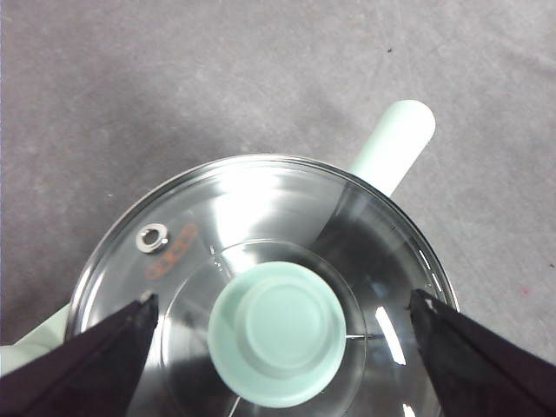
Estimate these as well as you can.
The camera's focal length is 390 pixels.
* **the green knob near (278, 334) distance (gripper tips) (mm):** 9
